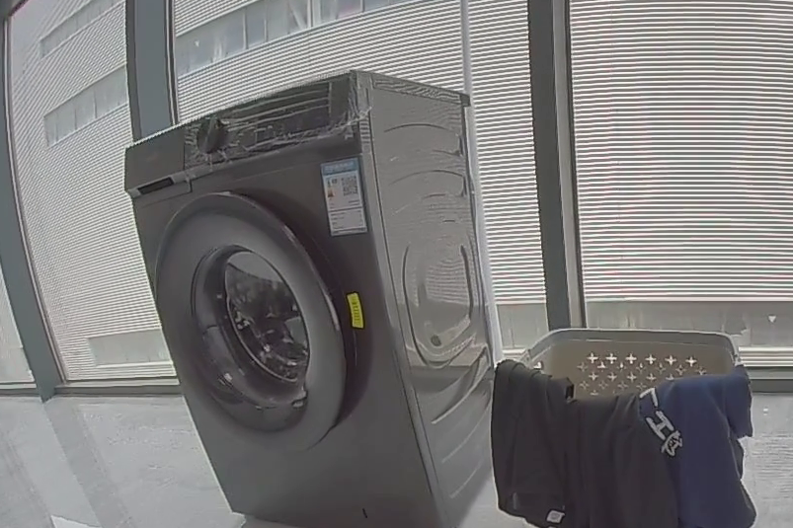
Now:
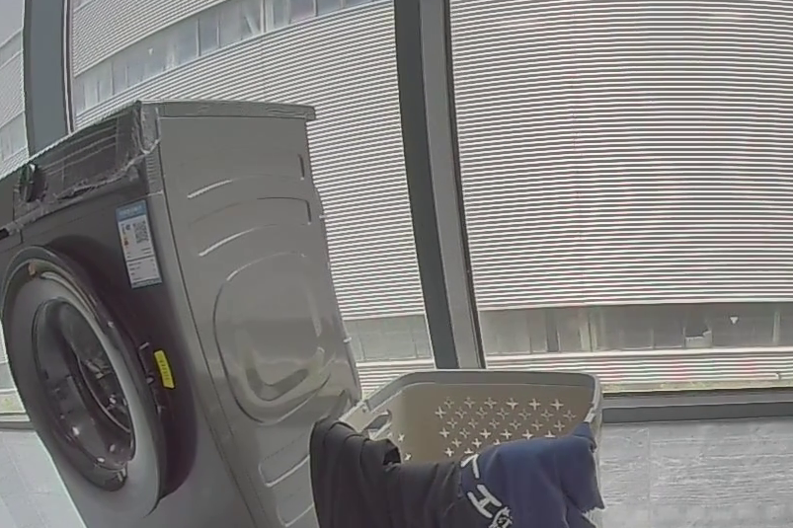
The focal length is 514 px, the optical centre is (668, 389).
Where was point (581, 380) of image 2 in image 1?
[713, 339]
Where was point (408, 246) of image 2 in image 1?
[524, 226]
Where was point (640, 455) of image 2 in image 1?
hidden
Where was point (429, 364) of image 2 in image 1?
[534, 336]
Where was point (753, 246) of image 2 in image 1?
out of view
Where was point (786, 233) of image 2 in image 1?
out of view
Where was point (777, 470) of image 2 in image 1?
out of view
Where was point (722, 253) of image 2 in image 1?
out of view
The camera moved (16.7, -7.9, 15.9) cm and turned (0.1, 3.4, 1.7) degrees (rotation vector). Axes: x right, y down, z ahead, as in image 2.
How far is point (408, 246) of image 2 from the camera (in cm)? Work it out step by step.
Match in image 1: (524, 226)
Lens distortion: too large to triangulate
Depth ~ 123.3 cm
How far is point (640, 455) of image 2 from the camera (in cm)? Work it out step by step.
Match in image 1: hidden, so can't triangulate
Depth ~ 125.5 cm
